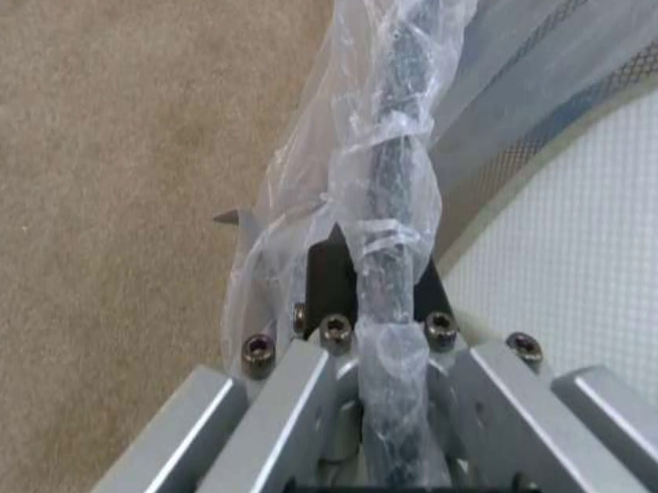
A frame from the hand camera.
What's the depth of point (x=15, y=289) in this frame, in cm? 37.5 cm
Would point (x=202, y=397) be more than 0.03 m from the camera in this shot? yes
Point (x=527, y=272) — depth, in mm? 196 mm
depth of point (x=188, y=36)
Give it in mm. 514 mm
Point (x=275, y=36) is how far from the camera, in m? 0.540 m
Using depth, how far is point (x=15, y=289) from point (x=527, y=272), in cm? 45.0 cm
